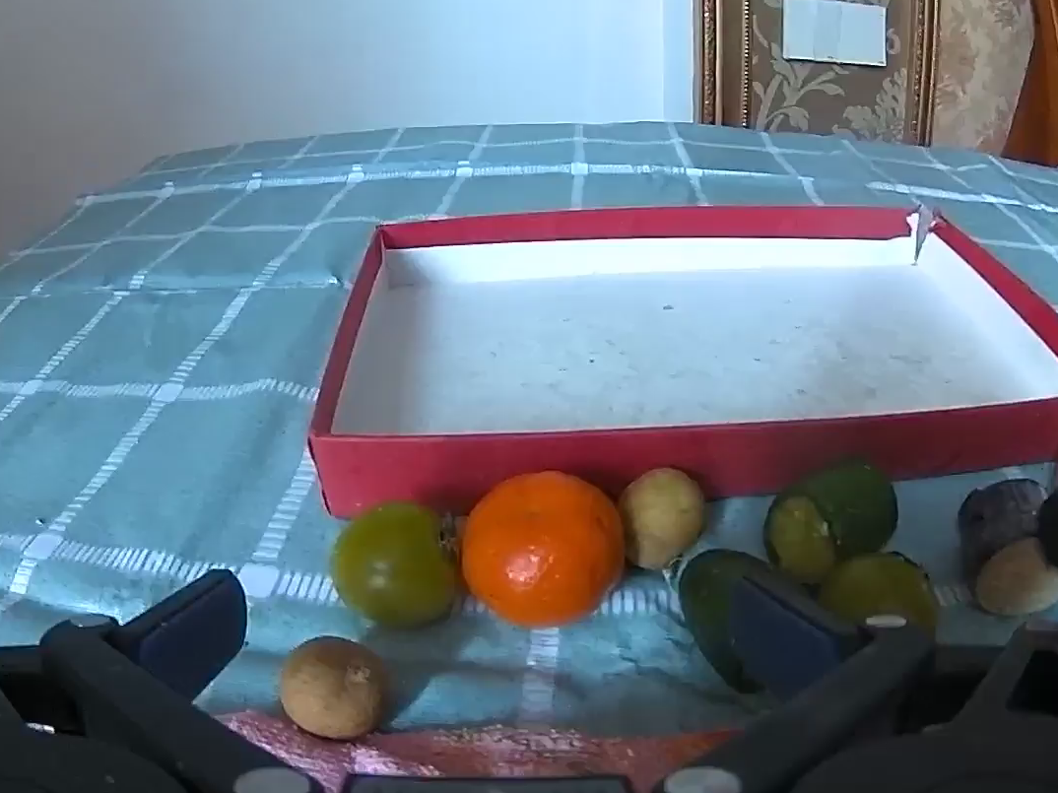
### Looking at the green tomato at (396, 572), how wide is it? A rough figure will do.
Roughly 0.03 m

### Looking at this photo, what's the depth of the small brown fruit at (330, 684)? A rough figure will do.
Roughly 0.16 m

